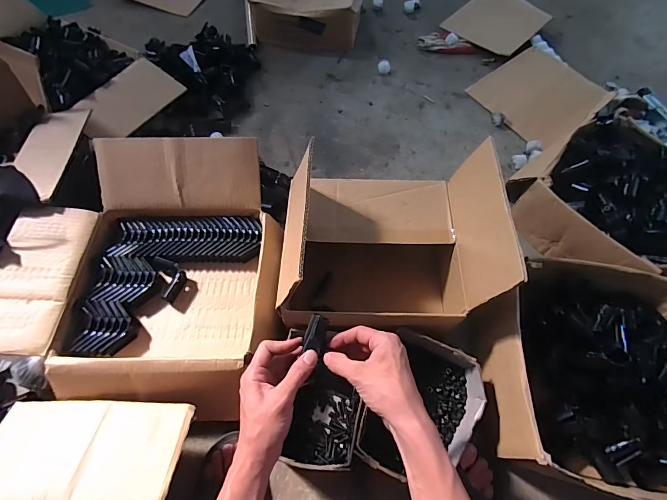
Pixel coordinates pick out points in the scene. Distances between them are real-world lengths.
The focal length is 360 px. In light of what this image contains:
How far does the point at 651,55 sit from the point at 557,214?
80.8 cm

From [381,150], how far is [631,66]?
819 mm

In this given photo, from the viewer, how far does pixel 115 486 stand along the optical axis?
19.87 inches

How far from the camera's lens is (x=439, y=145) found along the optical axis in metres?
0.945

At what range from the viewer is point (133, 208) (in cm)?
70.9

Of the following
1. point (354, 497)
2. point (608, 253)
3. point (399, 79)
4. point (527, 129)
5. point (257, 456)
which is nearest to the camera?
point (257, 456)

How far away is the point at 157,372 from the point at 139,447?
0.098 meters

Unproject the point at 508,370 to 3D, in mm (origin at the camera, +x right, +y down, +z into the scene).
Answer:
(276, 188, 584)

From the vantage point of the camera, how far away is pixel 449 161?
3.006 ft

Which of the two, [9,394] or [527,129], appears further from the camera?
[527,129]

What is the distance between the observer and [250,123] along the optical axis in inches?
38.64

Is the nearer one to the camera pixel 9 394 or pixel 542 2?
pixel 9 394

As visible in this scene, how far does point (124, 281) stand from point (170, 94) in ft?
1.636

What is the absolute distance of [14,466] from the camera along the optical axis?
20.92 inches

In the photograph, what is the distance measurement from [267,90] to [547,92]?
780 mm

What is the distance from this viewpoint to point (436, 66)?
3.551 ft

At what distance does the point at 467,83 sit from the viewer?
3.420 ft

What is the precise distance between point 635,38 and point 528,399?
1.270 m

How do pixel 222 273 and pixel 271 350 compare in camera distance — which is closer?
pixel 271 350

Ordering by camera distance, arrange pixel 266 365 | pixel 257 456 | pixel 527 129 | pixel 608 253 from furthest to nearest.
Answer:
pixel 527 129 → pixel 608 253 → pixel 266 365 → pixel 257 456

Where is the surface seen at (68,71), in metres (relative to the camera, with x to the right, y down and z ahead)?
(-0.629, -0.425, 0.843)

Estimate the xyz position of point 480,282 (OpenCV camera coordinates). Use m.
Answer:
(0.229, 0.049, 0.573)

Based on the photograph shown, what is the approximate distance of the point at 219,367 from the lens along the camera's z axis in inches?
22.52
